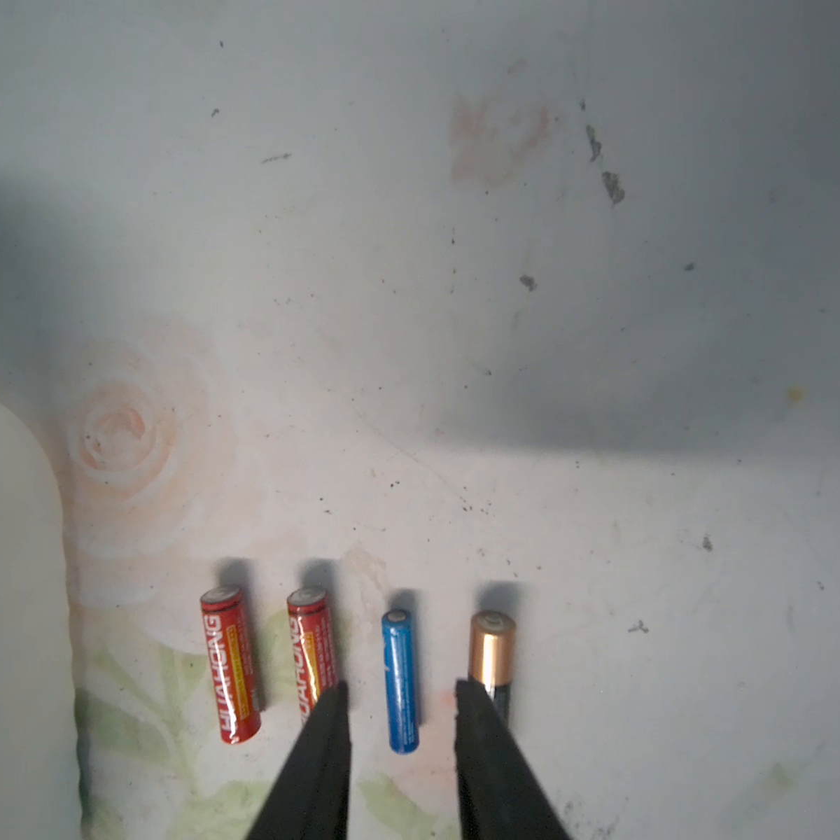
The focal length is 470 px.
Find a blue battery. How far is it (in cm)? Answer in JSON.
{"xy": [400, 656], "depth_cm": 15.3}
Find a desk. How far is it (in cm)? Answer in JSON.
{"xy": [657, 364], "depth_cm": 13.9}
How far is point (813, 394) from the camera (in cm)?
13.5
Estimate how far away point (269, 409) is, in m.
0.16
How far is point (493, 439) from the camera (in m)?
0.15
